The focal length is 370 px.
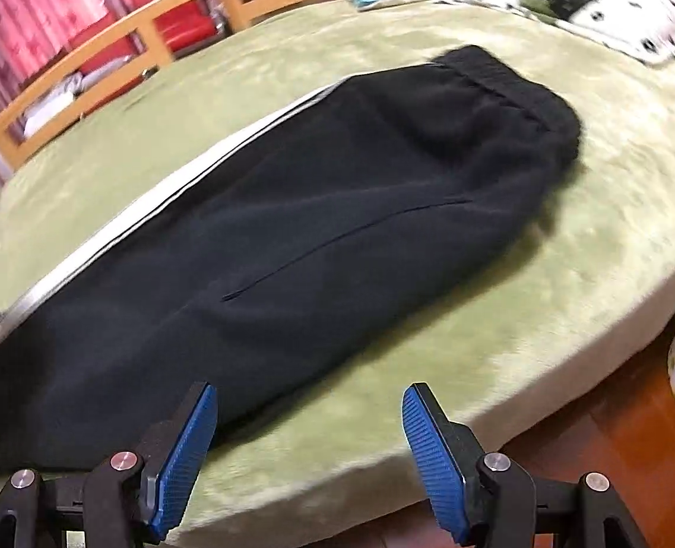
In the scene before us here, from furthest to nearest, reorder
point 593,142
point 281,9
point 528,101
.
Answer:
point 281,9 → point 593,142 → point 528,101

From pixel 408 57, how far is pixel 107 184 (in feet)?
1.683

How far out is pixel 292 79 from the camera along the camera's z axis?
1.759 feet

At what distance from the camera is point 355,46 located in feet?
1.885

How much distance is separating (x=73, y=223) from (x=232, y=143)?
36.2 centimetres

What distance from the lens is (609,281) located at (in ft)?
0.613

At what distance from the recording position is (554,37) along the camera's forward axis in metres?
0.463

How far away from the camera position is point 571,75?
0.355 meters

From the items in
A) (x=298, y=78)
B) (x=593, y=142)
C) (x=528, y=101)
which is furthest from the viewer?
(x=298, y=78)

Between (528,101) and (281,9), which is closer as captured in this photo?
(528,101)

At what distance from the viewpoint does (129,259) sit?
29.8 centimetres

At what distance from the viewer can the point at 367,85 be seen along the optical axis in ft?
0.869

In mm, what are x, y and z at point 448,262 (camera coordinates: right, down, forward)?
(61, -7, 194)

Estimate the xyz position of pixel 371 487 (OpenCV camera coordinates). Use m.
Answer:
(0.021, 0.119, 0.181)

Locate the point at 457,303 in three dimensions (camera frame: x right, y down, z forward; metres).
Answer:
(0.070, 0.016, 0.207)

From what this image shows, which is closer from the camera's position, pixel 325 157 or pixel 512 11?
pixel 325 157

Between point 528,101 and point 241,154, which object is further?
point 241,154

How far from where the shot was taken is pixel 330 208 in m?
0.236

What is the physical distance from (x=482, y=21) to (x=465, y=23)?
0.044m

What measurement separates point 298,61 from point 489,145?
51.6 centimetres

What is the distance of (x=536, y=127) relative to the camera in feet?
0.684

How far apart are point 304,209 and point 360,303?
0.095 meters

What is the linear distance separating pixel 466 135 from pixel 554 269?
0.108 m
